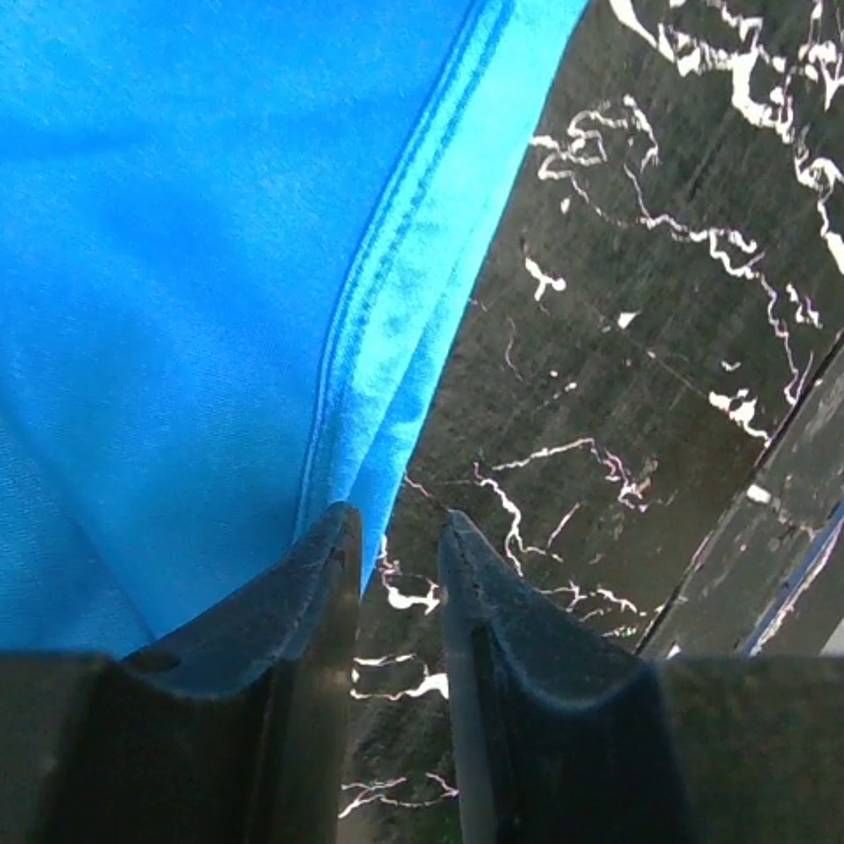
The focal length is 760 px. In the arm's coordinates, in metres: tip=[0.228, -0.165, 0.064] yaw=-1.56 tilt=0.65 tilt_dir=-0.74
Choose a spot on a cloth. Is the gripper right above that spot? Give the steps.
Cloth: at (83, 232)
Where the gripper would land: (322, 444)
Offset right in the picture ~ -0.045 m
Offset up in the picture ~ 0.052 m
Picture right, in the arm's axes = (cos(yaw), sin(yaw)) = (cos(-1.56), sin(-1.56)) = (0.011, -1.000)
Picture up, in the arm's axes = (-sin(yaw), cos(yaw)) = (1.000, 0.011)
Move = offset right * picture right + offset up * picture up = -0.045 * (0.011, -1.000) + 0.052 * (1.000, 0.011) = (0.052, 0.046) m
Target = tip + move = (0.228, -0.165) + (0.052, 0.046) = (0.280, -0.119) m
Distance to move = sqrt(0.052**2 + 0.046**2) = 0.069 m
Lined up (within 0.02 m)? 0.069 >= 0.02, so no
